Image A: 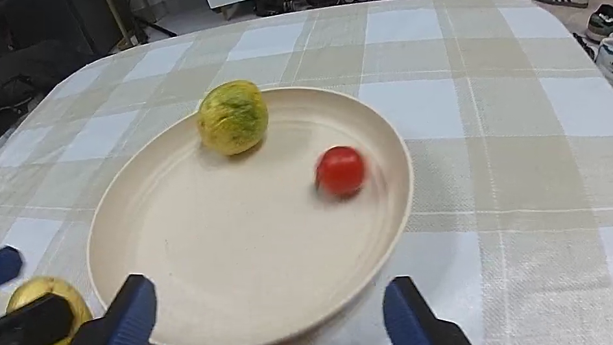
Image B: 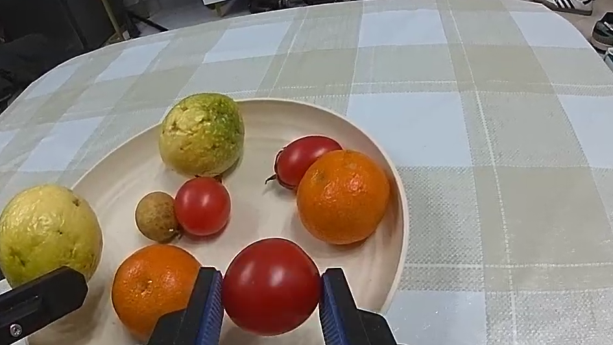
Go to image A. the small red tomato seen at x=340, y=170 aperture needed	30 mm.
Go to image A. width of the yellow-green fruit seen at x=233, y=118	48 mm.
